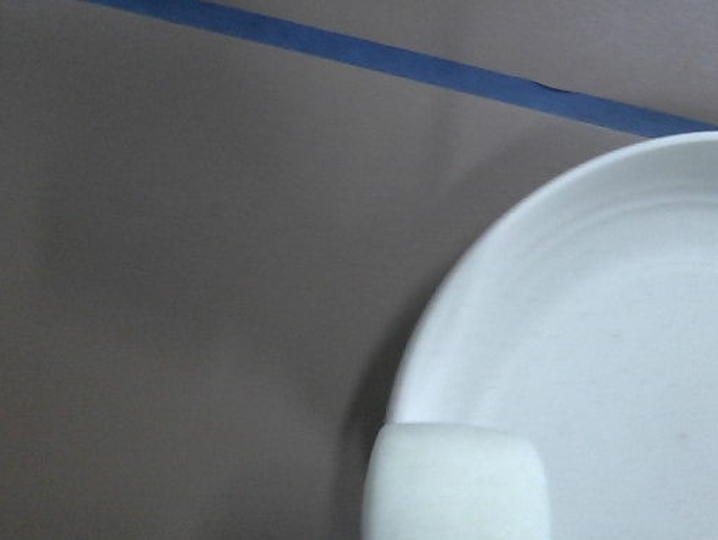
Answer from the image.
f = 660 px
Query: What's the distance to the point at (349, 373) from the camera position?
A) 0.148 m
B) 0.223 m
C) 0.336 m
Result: B) 0.223 m
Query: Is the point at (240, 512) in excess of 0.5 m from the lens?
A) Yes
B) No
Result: B) No
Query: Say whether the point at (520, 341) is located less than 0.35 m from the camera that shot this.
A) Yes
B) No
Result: A) Yes
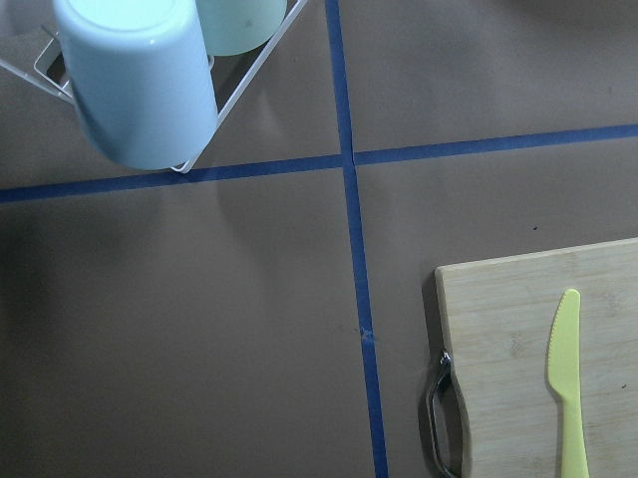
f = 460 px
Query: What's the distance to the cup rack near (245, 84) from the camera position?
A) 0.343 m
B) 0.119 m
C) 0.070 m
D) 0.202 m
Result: A) 0.343 m
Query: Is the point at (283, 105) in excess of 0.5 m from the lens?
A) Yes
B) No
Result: B) No
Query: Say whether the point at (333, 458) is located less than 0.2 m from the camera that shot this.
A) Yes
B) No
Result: B) No
